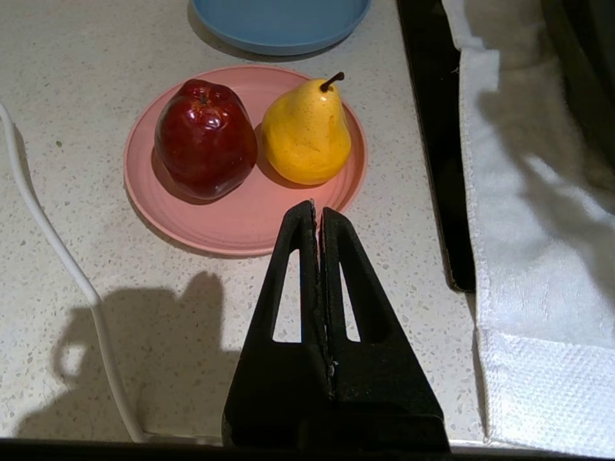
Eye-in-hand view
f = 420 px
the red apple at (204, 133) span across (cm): 7
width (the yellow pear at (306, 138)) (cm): 6
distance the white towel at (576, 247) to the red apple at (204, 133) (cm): 28
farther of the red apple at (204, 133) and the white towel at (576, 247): white towel
